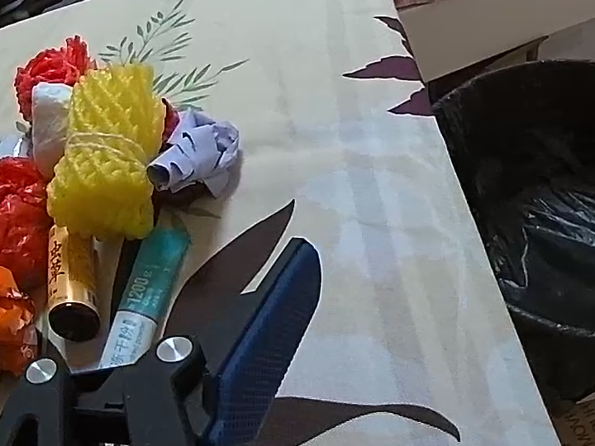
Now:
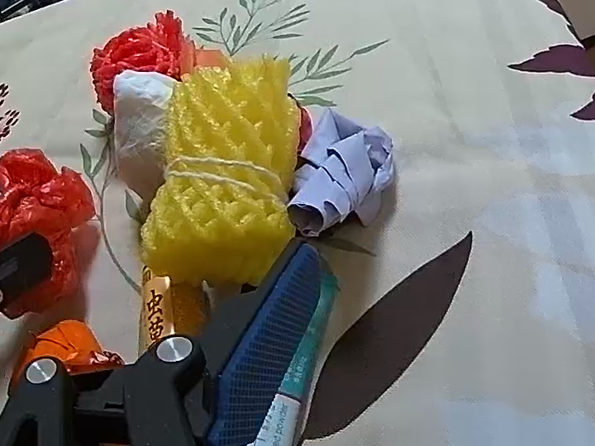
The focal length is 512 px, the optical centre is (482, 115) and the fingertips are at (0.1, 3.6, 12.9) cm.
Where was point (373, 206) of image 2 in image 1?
[221, 181]
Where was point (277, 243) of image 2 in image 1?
[139, 195]
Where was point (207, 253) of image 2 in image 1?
[90, 201]
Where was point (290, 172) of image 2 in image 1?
[154, 149]
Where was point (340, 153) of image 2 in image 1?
[191, 135]
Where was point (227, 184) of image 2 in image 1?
[105, 150]
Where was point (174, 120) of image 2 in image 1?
[73, 109]
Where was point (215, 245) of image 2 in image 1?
[95, 193]
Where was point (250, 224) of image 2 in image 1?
[118, 176]
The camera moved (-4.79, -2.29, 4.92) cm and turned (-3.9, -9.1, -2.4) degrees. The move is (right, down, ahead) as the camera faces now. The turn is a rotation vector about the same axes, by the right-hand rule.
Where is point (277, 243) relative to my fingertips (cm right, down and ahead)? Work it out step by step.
Match in image 1: (139, 195)
Lens distortion: significant, but it mostly cancels in the depth
Corrected for the turn = (139, 195) rotated by (3.9, 9.1, 2.4) degrees = (246, 143)
Parallax in y = 143 - 243 = -100 px
Pixels from centre = 143 - 115 = 28 px
Depth = (focal length * move down - pixels from centre * move ahead) / parallax = (512 * (-2.29) - 28 * 4.92) / (-100) = (-1172.48 - 137.76) / (-100) = -1310.24 / (-100) = 13.1 cm
Right of the camera ≈ -5.7 cm
Down from the camera ≈ 3.6 cm
From the fingertips = (right, down, depth) - fingertips = (-5.7, 3.6, 13.1) - (0.1, 3.6, 12.9) = (-5.8, 0.0, 0.2) cm
Between the fingers? no
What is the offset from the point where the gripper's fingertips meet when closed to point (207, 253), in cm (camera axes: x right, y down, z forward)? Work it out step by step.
Match in image 1: (90, 201)
Lens distortion: significant, but it mostly cancels in the depth
Corrected for the turn = (90, 201) rotated by (3.9, 9.1, 2.4) degrees = (206, 146)
Parallax in y = 146 - 253 = -107 px
Pixels from centre = 146 - 115 = 31 px
Depth = (focal length * move down - pixels from centre * move ahead) / parallax = (512 * (-2.29) - 31 * 4.92) / (-107) = (-1172.48 - 152.52) / (-107) = -1325 / (-107) = 12.4 cm
Right of the camera ≈ -7.7 cm
Down from the camera ≈ 3.8 cm
From the fingertips = (right, down, depth) - fingertips = (-7.7, 3.8, 12.4) - (0.1, 3.6, 12.9) = (-7.8, 0.2, -0.5) cm
Between the fingers? no
